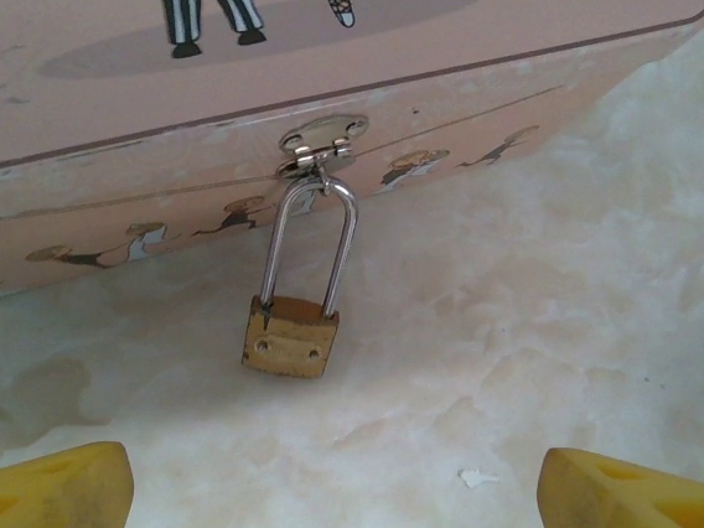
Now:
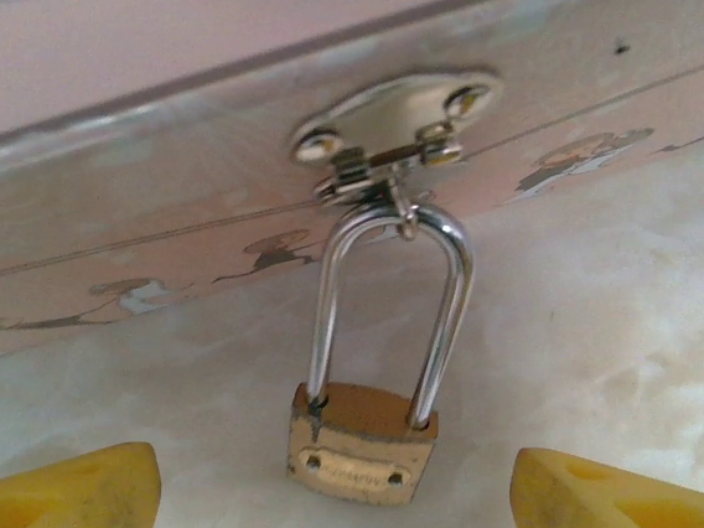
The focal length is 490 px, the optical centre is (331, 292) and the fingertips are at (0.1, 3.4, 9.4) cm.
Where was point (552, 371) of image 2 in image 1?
[405, 297]
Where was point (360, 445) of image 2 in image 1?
[293, 328]
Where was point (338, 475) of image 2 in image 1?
[278, 353]
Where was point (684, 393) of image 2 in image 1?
[479, 308]
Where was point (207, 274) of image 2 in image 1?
[194, 226]
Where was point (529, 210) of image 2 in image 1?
[390, 199]
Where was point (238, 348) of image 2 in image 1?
[203, 286]
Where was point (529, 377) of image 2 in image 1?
[391, 301]
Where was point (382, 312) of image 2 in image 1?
[301, 260]
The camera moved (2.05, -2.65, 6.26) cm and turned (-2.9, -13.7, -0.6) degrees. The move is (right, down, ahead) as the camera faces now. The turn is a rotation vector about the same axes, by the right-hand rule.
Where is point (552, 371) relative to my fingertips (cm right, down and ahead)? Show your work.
Same point in image 1: (405, 297)
Lens distortion: small
Without the rotation = (405, 297) rotated by (2.9, 13.7, 0.6) degrees = (532, 273)
Shift in y = 273 − 371 = -98 px
Pixels from centre = 273 − 292 = -19 px
Depth = (focal length × move down − pixels from centre × move ahead) ÷ shift = (490 × (-2.65) − (-19) × 6.26) ÷ (-98) = (-1298.5 − (-118.94)) ÷ (-98) = -1179.56 ÷ (-98) = 12.0 cm
Right of the camera = (x − centre x) × depth ÷ focal length = (552 − 331) × 12.0 ÷ 490 = 5.4 cm
Down from the camera = (y − centre y) × depth ÷ focal length = (371 − 292) × 12.0 ÷ 490 = 1.9 cm
Offset = (right, down, depth) − fingertips = (5.4, 1.9, 12.0) − (0.1, 3.4, 9.4) = (5.3, -1.5, 2.6) cm
Between the fingers? no
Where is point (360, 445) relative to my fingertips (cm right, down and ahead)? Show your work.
Same point in image 1: (293, 328)
Lens distortion: small
Without the rotation = (293, 328) rotated by (2.9, 13.7, 0.6) degrees = (411, 303)
Shift in y = 303 − 445 = -142 px
Pixels from centre = 303 − 292 = 11 px
Depth = (focal length × move down − pixels from centre × move ahead) ÷ shift = (490 × (-2.65) − 11 × 6.26) ÷ (-142) = (-1298.5 − 68.86) ÷ (-142) = -1367.36 ÷ (-142) = 9.6 cm
Right of the camera = (x − centre x) × depth ÷ focal length = (360 − 331) × 9.6 ÷ 490 = 0.6 cm
Down from the camera = (y − centre y) × depth ÷ focal length = (445 − 292) × 9.6 ÷ 490 = 3.0 cm
Offset = (right, down, depth) − fingertips = (0.6, 3.0, 9.6) − (0.1, 3.4, 9.4) = (0.5, -0.4, 0.2) cm
Between the fingers? yes
